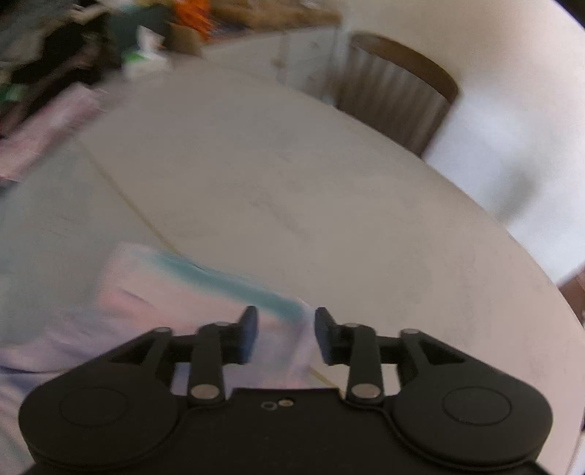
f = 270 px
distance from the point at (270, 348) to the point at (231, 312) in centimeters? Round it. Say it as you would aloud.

Four centimetres

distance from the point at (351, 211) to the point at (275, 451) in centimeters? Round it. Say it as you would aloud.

Twenty-four centimetres

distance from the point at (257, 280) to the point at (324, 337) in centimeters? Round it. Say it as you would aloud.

Twelve centimetres

